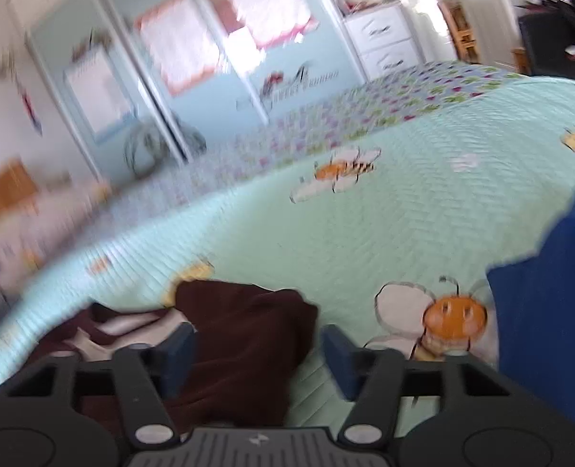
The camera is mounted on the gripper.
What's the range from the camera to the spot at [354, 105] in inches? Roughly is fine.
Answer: about 38 inches
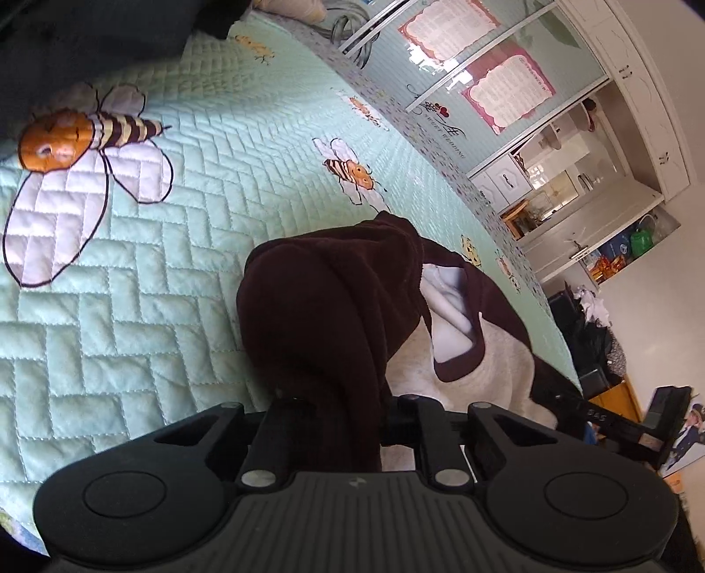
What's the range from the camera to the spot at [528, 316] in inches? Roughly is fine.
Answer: about 31 inches
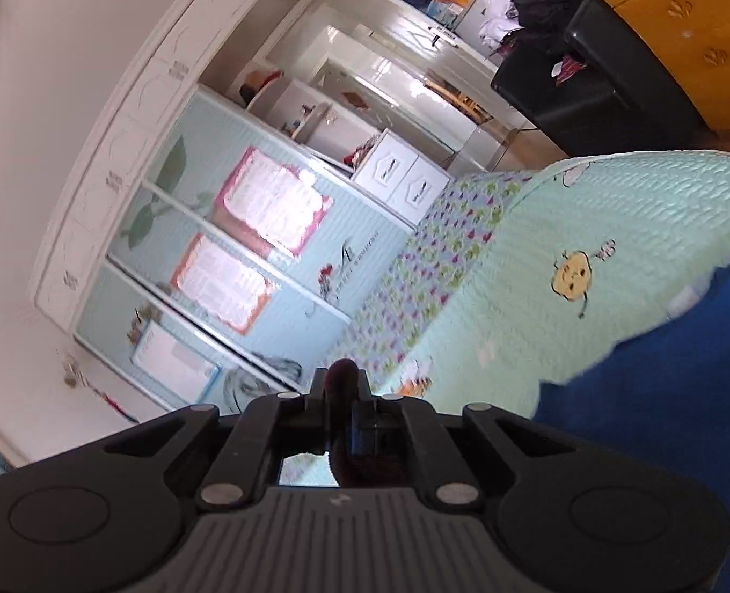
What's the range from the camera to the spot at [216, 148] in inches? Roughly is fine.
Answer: about 100 inches
